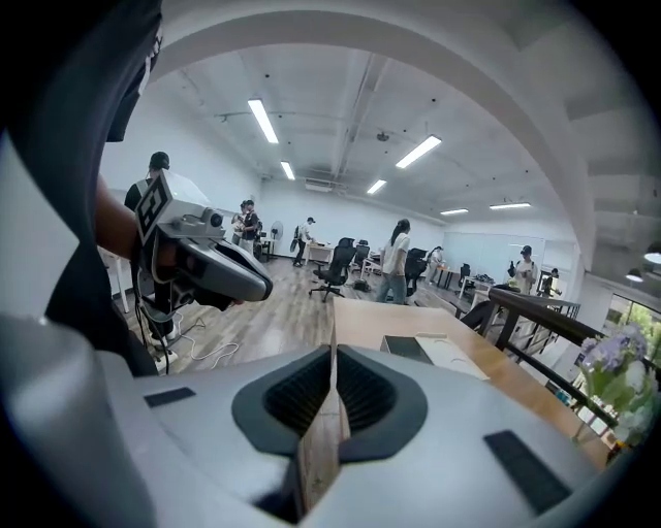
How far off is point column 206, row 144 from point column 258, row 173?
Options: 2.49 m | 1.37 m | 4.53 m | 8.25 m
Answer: 2.49 m
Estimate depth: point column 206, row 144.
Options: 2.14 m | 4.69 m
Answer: 2.14 m
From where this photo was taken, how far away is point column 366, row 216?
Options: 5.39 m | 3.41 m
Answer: 5.39 m
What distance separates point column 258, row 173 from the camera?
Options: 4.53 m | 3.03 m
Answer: 4.53 m
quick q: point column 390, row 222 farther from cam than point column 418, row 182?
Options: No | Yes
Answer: Yes
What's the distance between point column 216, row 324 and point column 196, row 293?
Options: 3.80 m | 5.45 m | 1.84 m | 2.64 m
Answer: 1.84 m
